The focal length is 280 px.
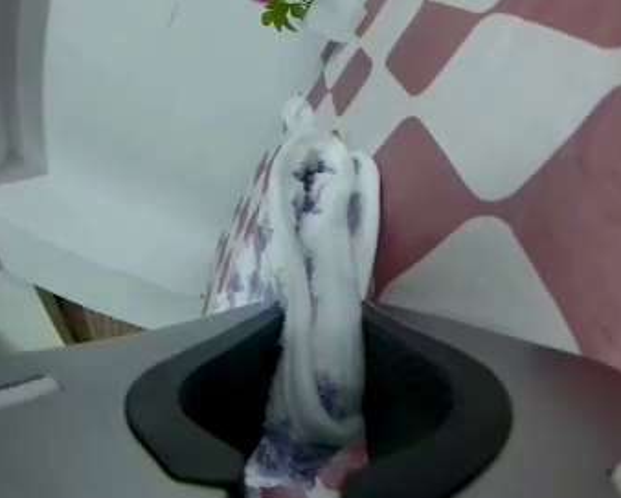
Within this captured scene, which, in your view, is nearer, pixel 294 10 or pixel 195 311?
pixel 294 10

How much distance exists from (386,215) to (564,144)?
91 millimetres

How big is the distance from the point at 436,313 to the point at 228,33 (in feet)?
1.784

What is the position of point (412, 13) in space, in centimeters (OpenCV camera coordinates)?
(8.4, -18.3, 16.1)

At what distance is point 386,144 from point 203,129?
527 millimetres

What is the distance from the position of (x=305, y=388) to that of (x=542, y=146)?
0.393ft

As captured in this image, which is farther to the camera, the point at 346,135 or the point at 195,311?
the point at 195,311

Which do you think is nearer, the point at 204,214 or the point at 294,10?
the point at 294,10

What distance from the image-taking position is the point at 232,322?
9.8 cm

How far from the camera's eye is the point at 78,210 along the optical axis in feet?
2.203

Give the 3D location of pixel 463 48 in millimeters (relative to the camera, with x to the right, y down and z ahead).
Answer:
(84, -102, 110)

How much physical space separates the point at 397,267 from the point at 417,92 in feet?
0.342

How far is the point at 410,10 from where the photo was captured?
164mm

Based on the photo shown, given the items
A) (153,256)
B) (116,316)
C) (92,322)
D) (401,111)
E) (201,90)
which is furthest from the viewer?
(92,322)

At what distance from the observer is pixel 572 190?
0.211 ft

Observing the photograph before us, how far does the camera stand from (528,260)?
76mm

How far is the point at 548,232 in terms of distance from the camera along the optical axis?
71 mm

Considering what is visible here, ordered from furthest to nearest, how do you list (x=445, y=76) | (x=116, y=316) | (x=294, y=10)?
(x=116, y=316) → (x=294, y=10) → (x=445, y=76)

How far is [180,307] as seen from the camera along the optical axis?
0.823 m

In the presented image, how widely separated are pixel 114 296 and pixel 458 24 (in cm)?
102.6

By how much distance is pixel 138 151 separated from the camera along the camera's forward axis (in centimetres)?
59.7

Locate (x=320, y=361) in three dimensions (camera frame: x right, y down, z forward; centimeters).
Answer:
(0.4, 4.3, 10.8)

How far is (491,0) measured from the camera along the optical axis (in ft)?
0.301
